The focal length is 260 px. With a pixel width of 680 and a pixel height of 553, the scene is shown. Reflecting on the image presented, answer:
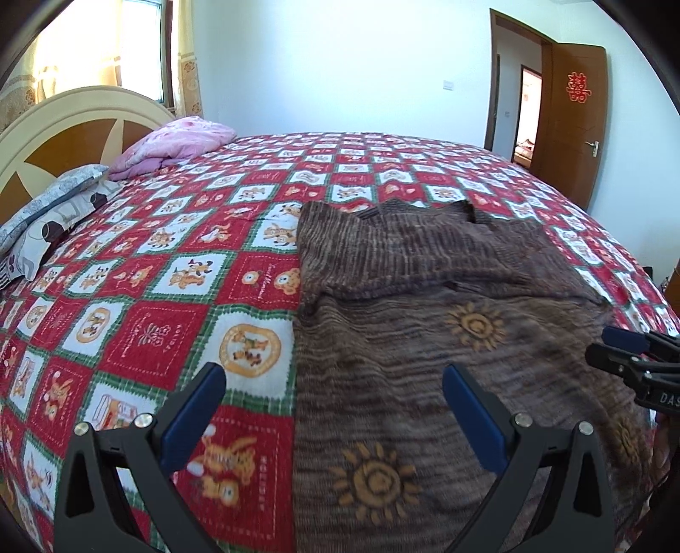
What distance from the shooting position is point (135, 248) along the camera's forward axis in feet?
1.035

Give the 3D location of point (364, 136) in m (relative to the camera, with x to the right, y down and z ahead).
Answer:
(0.156, -0.745, 1.098)

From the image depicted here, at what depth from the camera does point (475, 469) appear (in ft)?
0.374

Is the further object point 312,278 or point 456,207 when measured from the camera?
point 456,207

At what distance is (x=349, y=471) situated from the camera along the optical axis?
4.87 inches

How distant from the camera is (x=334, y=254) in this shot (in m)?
0.274

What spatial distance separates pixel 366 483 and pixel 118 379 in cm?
20.1

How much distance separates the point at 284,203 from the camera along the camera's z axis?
415 millimetres

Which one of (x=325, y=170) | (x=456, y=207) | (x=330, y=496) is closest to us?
(x=330, y=496)

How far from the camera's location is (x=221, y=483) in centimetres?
11.5

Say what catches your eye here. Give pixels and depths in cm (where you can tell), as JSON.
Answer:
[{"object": "pink quilt", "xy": [179, 143], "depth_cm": 82.3}, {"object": "door", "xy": [570, 123]}, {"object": "pillow", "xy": [51, 204]}, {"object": "bedspread", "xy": [162, 272], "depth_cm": 26.3}]

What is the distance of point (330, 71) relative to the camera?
156.9cm

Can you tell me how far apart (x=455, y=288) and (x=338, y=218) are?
172mm

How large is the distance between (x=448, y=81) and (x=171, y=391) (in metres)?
2.592

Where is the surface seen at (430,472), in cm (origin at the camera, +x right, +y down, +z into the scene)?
(5.8, 10.7, 11.8)

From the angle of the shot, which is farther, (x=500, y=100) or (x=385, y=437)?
(x=500, y=100)

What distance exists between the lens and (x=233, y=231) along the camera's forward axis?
336 mm

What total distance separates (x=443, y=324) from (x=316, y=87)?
2245mm
